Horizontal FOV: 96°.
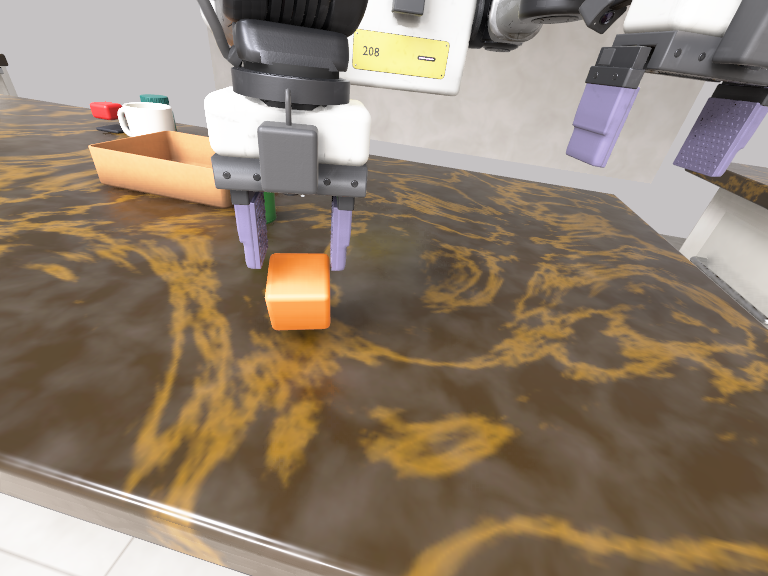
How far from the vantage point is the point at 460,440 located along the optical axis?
0.799 feet

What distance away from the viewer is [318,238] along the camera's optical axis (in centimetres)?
48.3

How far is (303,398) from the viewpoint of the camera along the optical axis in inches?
10.19

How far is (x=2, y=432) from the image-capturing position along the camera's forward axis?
0.214 m

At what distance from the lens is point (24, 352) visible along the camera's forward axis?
0.267 meters

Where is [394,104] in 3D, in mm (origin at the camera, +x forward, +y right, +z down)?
(5150, 156, -2733)

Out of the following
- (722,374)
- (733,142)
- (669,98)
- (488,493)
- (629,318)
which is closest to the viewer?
(488,493)

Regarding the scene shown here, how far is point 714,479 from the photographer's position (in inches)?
9.43

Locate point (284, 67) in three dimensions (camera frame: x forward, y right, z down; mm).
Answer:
(185, -53, -118)

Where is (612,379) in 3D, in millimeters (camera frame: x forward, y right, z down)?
(311, 206, 82)

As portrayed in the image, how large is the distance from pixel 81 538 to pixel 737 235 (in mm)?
2018

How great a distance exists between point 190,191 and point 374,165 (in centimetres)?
44.6

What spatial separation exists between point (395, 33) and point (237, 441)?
2.694ft

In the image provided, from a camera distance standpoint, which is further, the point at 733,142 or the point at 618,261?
the point at 618,261

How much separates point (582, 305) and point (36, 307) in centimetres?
55.6

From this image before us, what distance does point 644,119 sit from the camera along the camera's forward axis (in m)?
4.601

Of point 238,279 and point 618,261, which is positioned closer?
point 238,279

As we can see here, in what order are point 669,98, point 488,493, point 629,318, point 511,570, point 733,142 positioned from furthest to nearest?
point 669,98, point 629,318, point 733,142, point 488,493, point 511,570

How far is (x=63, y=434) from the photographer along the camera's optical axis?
0.217 m

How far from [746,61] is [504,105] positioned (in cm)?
546.2

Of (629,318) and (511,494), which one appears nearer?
(511,494)

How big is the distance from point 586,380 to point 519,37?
710 millimetres

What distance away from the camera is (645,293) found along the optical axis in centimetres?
45.2
